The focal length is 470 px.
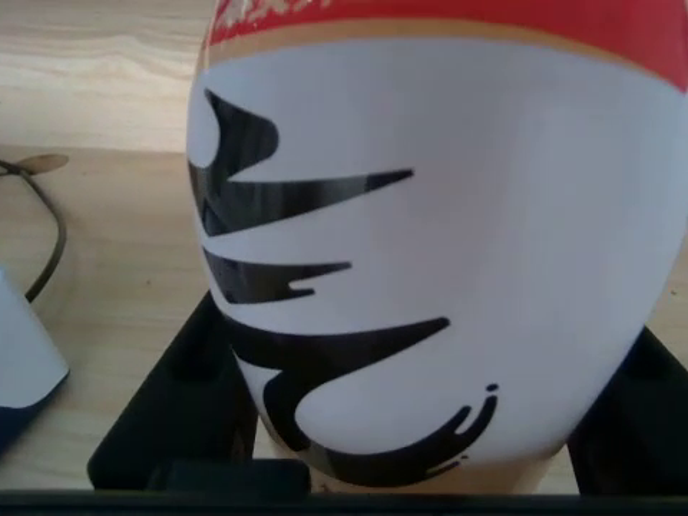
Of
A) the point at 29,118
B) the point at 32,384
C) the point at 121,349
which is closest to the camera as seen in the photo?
the point at 32,384

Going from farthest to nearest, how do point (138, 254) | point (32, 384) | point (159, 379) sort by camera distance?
point (138, 254)
point (32, 384)
point (159, 379)

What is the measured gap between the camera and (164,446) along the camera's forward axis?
7.0 centimetres

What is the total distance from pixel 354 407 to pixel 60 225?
0.349m

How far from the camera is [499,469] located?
7.6 centimetres

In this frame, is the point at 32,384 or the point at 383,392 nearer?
the point at 383,392

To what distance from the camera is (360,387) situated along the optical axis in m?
0.068

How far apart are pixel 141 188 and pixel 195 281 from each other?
157 millimetres

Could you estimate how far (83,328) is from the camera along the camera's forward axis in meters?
0.264

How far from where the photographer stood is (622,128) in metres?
0.053

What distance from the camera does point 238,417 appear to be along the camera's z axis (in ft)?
0.264

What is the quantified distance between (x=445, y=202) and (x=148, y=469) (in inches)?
2.14

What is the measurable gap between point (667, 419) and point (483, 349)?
3.4 cm

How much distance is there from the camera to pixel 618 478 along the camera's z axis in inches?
2.91

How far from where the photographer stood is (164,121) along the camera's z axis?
1.412ft

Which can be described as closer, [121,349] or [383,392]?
[383,392]

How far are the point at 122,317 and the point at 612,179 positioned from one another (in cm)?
27.0

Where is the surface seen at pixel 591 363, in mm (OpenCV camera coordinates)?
(36, 16, 68)

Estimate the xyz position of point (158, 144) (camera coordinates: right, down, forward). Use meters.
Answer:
(-0.170, -0.105, 0.444)

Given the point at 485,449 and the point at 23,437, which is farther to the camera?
the point at 23,437

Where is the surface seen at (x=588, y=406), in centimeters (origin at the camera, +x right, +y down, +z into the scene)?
(4.0, 2.5, 7.6)

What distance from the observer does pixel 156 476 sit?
6.5 centimetres

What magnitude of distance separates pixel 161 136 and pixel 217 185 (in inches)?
16.37
